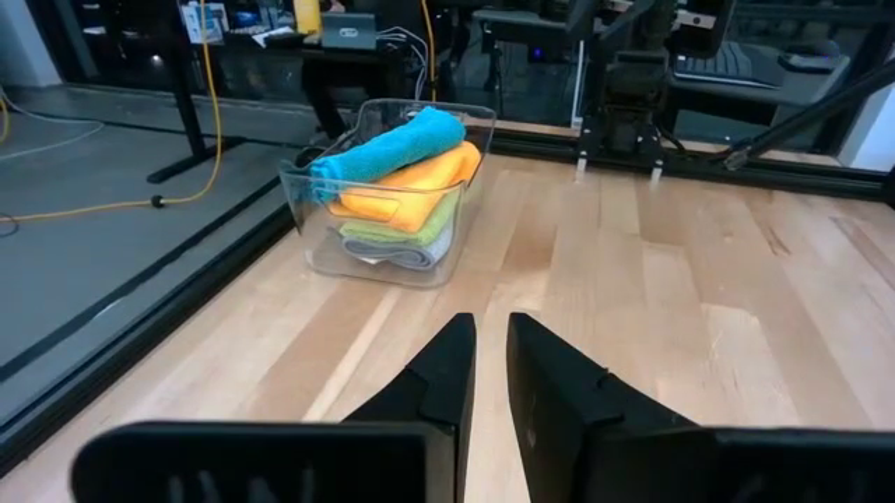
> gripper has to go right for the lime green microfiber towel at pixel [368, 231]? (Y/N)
N
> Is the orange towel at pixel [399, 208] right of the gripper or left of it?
Left
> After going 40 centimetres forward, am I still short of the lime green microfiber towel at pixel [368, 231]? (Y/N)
N
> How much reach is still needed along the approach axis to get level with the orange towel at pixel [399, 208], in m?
0.312 metres
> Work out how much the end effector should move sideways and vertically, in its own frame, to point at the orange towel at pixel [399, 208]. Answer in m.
Left 0.060 metres, down 0.046 metres
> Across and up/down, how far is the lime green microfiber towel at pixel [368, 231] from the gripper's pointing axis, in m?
Left 0.091 metres, down 0.071 metres
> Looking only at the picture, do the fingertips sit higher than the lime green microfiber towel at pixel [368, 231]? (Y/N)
N
